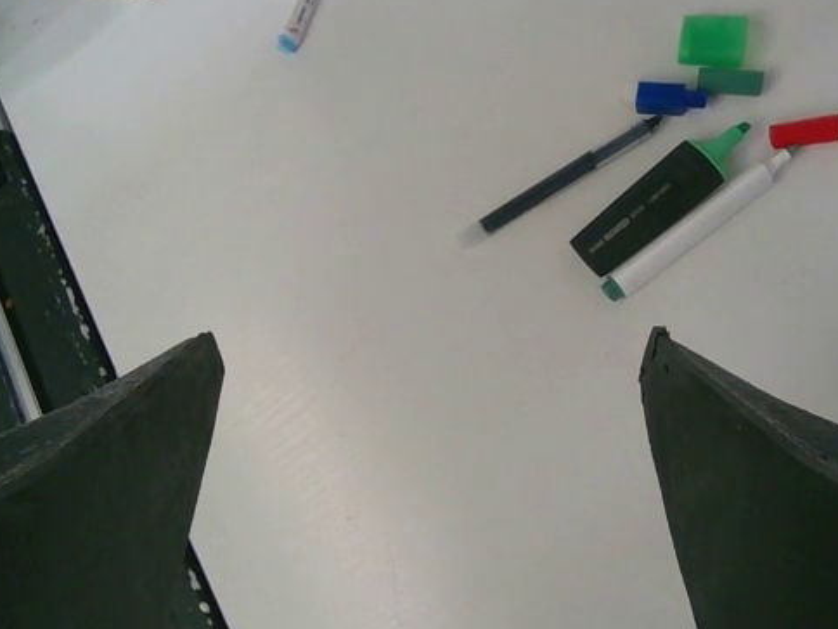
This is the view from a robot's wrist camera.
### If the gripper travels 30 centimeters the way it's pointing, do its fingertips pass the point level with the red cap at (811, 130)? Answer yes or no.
yes

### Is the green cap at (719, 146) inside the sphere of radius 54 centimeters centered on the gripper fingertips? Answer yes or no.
yes

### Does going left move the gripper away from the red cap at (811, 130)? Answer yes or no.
yes

